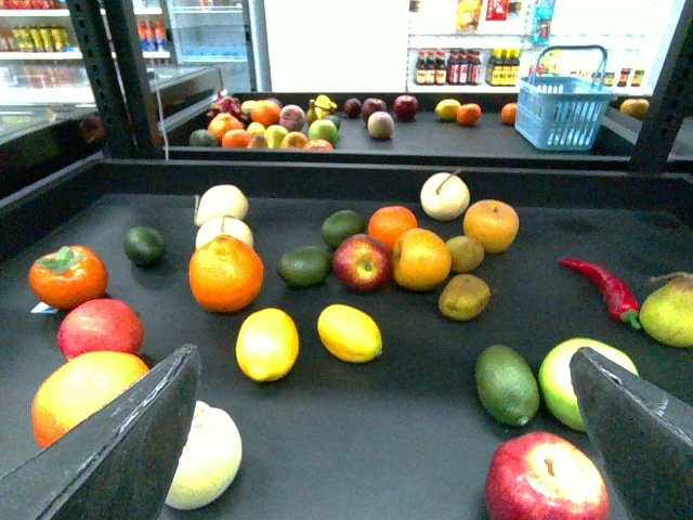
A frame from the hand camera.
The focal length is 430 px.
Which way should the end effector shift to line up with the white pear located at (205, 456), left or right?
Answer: left
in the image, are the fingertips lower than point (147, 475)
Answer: no
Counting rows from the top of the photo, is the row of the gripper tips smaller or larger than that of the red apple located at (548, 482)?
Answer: smaller
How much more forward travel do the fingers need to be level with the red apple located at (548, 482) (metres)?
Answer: 0.106 m
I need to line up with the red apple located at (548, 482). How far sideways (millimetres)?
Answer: 132 mm right
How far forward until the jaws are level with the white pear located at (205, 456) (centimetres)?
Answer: 14.0 cm
